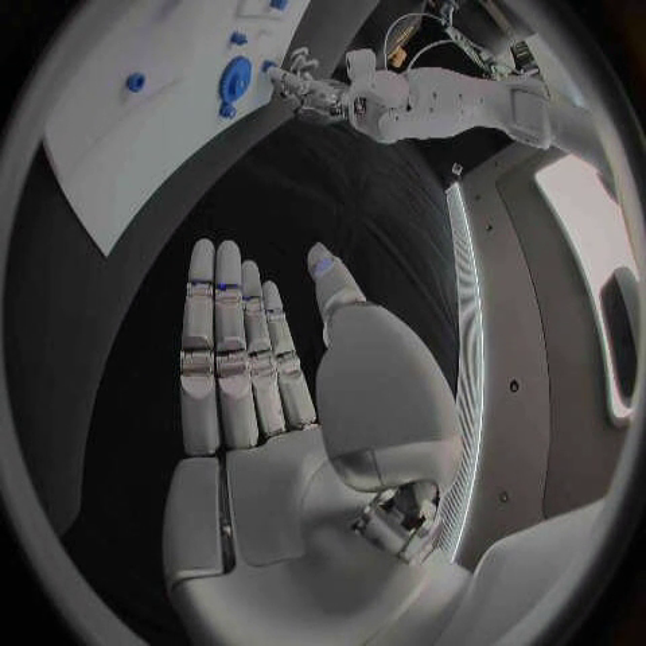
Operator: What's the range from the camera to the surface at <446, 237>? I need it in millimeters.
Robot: 1553 mm
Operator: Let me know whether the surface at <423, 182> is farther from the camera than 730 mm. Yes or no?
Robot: yes
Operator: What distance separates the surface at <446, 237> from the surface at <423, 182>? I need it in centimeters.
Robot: 59.6 cm
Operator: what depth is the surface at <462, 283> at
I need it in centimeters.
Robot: 140.2 cm
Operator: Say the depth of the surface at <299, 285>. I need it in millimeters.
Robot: 623 mm
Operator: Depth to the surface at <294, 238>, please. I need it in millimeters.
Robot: 663 mm
